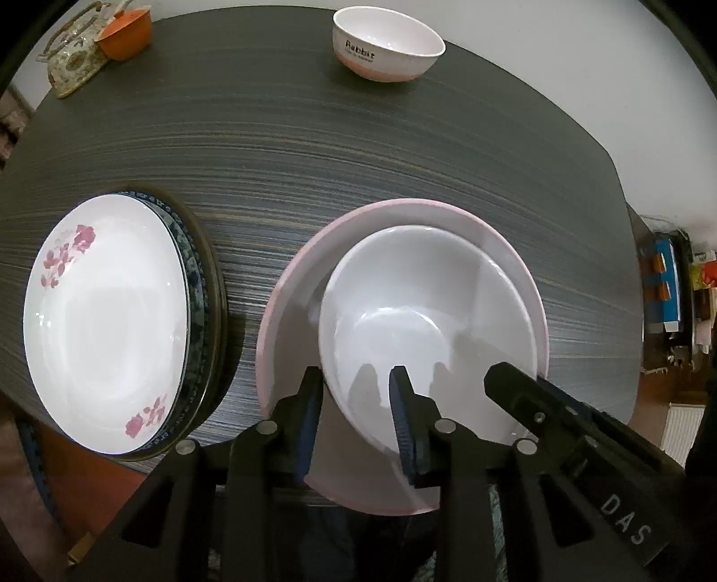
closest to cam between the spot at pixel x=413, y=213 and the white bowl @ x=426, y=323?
spot at pixel x=413, y=213
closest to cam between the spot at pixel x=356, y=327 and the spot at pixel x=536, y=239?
spot at pixel x=356, y=327
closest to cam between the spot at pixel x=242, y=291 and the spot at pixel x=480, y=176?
spot at pixel x=242, y=291
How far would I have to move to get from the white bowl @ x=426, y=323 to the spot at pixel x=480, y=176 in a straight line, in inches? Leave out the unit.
6.0
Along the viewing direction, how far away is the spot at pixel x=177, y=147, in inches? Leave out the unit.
6.2
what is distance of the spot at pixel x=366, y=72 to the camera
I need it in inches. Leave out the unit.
6.7
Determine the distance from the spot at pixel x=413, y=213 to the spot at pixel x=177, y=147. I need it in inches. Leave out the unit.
7.3
